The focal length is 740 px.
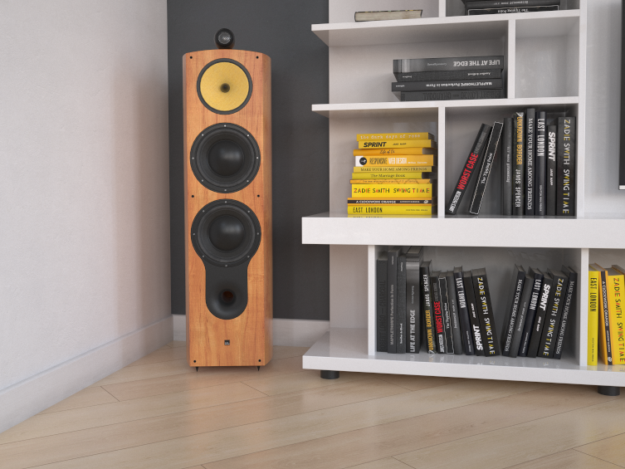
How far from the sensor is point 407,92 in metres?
2.30

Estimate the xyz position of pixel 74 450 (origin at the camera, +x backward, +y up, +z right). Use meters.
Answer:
(-1.67, -0.49, -0.54)

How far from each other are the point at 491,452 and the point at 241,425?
60 centimetres

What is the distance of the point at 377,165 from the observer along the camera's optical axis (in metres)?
2.38

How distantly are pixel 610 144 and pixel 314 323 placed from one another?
1177 mm

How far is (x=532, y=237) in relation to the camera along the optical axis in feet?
6.81

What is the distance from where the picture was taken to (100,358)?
2260 mm

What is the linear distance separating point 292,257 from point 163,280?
0.50 meters

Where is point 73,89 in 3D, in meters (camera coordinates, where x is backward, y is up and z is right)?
(-2.10, 0.42, -0.69)

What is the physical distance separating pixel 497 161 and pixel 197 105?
1.03m

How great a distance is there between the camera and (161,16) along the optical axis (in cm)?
270

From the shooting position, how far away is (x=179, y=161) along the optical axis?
2.78m

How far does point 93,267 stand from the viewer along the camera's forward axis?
87.9 inches

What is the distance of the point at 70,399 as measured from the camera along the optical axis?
2.05m

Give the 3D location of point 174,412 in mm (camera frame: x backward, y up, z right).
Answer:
(-1944, -469, -364)

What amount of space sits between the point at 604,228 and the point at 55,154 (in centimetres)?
152

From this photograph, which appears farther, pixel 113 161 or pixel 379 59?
pixel 379 59

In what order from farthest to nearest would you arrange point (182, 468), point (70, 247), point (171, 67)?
point (171, 67), point (70, 247), point (182, 468)

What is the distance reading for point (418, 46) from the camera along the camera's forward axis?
2.54 meters

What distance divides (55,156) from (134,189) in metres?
0.50

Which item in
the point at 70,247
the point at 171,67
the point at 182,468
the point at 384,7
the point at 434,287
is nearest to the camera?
the point at 182,468

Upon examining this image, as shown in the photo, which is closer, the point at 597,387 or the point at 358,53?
the point at 597,387

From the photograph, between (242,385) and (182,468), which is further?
(242,385)
